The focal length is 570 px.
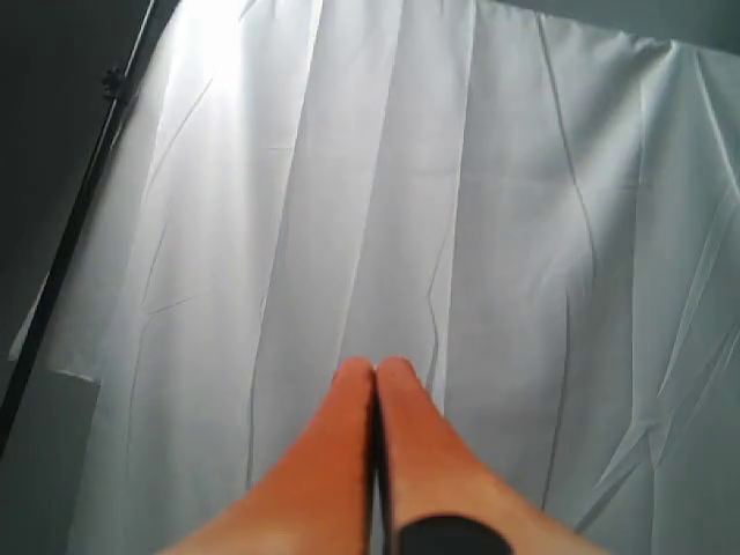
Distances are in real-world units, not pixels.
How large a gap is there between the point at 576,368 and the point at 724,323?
0.237m

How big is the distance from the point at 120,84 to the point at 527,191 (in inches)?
23.47

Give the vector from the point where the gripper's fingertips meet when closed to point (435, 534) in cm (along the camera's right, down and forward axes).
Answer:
(0.5, -0.2, -5.9)

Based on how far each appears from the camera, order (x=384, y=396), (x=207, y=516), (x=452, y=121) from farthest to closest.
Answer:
(x=452, y=121)
(x=207, y=516)
(x=384, y=396)

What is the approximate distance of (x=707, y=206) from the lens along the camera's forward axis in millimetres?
865

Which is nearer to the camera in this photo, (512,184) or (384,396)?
(384,396)

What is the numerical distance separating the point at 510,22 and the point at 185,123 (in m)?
0.510

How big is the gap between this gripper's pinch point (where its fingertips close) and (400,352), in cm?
64.8

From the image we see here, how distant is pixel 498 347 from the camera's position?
776 millimetres

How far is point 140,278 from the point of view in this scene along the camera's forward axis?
2.479 ft

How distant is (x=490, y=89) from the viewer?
853 mm

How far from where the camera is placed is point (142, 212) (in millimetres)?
770

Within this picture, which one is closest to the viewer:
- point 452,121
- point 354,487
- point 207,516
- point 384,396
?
point 354,487

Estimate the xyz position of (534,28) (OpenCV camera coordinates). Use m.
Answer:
(0.258, -0.346, 0.887)

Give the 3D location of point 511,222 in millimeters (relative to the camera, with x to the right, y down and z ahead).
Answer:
(207, -43, 821)

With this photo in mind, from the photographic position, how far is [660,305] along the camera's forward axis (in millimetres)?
828

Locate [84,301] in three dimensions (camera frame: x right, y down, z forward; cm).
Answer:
(-37.8, 6.6, 76.7)

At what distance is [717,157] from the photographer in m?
0.889

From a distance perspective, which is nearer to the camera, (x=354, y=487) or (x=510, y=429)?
(x=354, y=487)

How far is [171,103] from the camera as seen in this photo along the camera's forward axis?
0.791m

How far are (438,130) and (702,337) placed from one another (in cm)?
47.9

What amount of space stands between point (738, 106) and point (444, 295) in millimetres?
572

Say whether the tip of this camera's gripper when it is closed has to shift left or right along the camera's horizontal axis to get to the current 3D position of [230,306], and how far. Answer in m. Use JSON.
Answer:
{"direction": "left", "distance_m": 0.183}

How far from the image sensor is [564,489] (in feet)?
2.475

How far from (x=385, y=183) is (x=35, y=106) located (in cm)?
49.8

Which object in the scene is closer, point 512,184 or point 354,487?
point 354,487

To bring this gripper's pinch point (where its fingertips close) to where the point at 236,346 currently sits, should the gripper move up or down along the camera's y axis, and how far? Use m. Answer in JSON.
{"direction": "down", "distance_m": 0.091}
